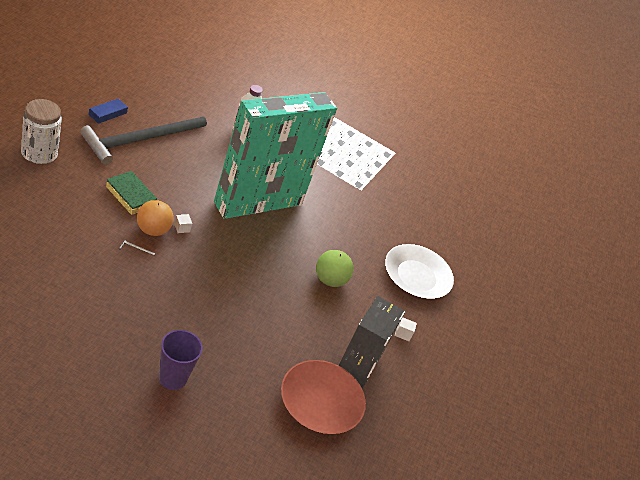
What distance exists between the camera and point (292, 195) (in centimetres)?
207.5

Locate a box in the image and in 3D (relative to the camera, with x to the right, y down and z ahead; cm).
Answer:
(371, 339), at (9.8, 19.0, 169.8)

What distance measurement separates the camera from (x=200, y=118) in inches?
86.70

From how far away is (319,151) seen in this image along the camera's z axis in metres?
2.003

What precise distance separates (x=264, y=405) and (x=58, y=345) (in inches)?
15.76

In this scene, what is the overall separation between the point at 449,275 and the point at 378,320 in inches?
16.10

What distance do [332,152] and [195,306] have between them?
668mm

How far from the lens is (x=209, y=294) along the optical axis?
1.847 meters

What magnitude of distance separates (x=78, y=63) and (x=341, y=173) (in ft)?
2.373

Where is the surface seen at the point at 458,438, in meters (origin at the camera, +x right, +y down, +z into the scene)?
(0.275, 0.394, 1.767)

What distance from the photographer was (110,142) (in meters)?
2.055

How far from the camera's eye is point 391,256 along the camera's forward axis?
2.059 metres

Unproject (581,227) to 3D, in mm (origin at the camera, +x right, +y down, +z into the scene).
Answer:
(697, -33, 2375)

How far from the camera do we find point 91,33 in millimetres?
2364

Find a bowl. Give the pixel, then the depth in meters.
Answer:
[323, 396], 1.741 meters

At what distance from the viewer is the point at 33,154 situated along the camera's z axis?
1945 mm

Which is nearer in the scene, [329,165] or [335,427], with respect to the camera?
[335,427]

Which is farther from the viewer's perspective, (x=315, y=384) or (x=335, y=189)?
(x=335, y=189)

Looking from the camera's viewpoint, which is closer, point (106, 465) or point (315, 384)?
point (106, 465)
